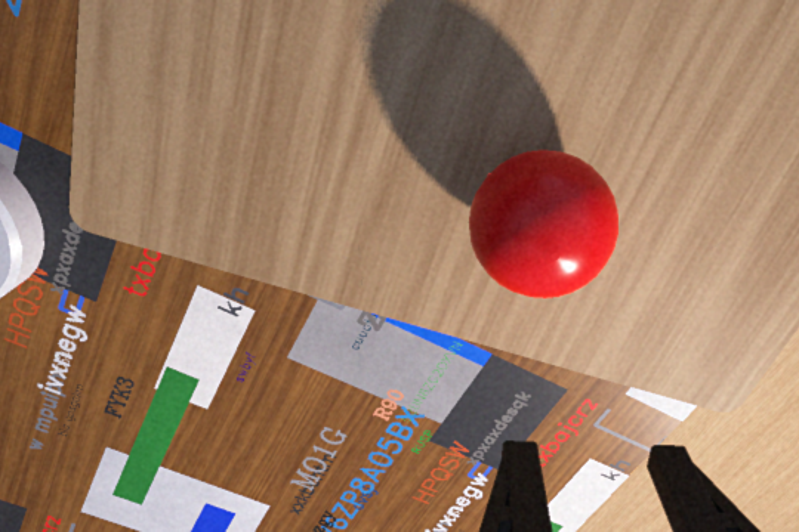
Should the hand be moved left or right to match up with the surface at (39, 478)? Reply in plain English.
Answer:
Horizontally, the surface at (39, 478) is offset from the gripper to the left.
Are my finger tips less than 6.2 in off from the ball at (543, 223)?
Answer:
Yes
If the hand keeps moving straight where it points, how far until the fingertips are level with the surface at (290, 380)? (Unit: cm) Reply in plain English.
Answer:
In the pointing direction, the distance still to close between the jaws and the surface at (290, 380) is 17.8 cm.
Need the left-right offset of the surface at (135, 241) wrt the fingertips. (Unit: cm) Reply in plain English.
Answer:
To be in line with the surface at (135, 241), the fingertips should slide 19.8 cm to the left.
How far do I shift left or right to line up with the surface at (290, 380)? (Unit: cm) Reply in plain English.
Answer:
Centering the tool tip on the surface at (290, 380) calls for a sideways translation of 12.9 cm to the left.
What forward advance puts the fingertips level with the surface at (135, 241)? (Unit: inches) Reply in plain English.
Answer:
The approach-axis offset between the TCP and the surface at (135, 241) is 6.9 in.
